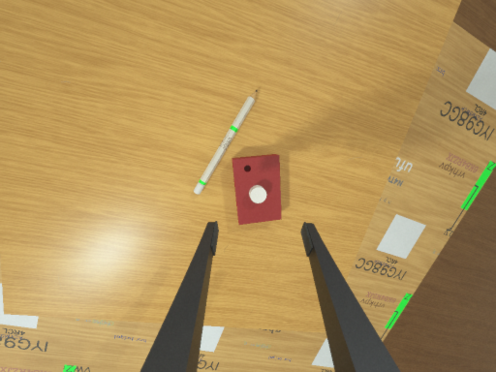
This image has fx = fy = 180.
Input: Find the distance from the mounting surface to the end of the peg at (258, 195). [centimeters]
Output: 0.8 centimetres.
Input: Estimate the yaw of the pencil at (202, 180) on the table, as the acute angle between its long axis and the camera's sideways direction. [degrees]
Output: 58 degrees.
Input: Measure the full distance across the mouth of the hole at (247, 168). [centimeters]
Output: 0.7 centimetres.
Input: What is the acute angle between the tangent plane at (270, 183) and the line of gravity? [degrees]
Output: 90 degrees.
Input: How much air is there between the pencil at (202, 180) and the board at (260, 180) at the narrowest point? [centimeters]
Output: 0.9 centimetres.
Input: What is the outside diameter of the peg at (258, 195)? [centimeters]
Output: 1.6 centimetres.
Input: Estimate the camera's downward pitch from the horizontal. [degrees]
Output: 74 degrees.
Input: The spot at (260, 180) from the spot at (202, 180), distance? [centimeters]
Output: 5.7 centimetres.
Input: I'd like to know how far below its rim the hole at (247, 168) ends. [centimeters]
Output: 0.9 centimetres.
